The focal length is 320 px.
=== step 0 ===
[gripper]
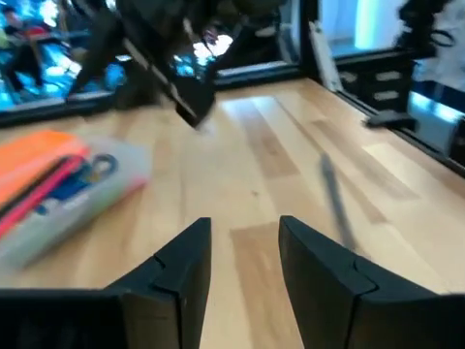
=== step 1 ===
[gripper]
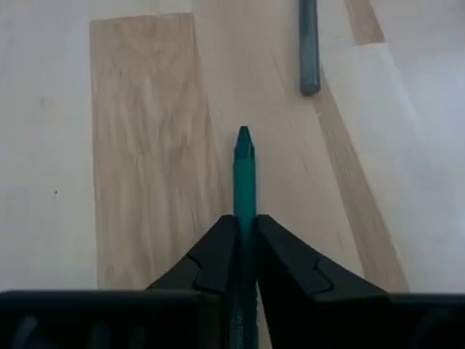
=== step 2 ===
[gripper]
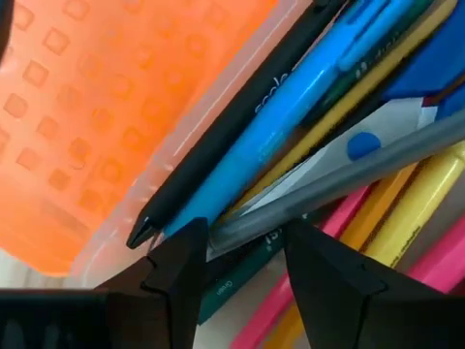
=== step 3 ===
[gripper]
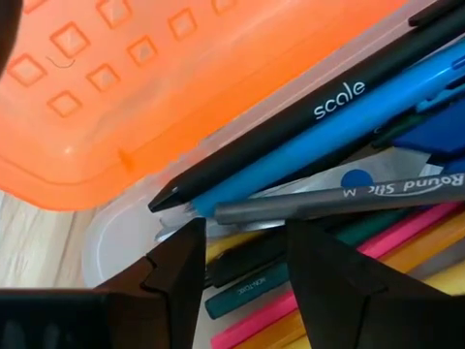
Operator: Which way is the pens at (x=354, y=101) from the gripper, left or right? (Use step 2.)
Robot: Right.
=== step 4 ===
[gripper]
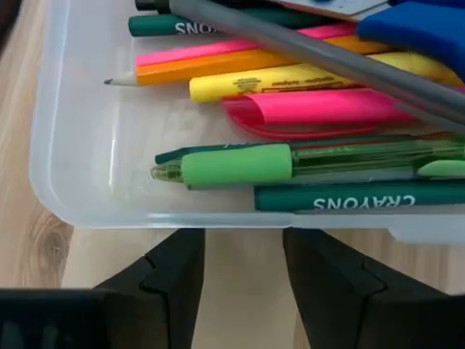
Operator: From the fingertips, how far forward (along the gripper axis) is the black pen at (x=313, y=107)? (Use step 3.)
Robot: About 1.2 centimetres, forward only.
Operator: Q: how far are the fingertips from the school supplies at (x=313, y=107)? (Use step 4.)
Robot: roughly 4.8 centimetres
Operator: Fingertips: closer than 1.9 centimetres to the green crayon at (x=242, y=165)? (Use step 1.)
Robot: no
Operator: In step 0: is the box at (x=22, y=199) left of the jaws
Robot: yes
